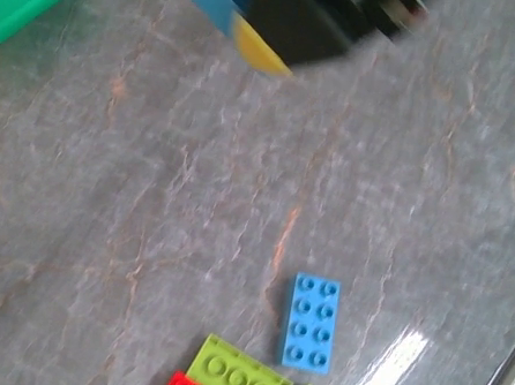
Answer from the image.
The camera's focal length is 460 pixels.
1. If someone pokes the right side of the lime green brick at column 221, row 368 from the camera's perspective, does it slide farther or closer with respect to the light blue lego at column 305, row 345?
farther
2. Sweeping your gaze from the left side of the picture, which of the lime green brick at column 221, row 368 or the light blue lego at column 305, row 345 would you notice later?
the light blue lego
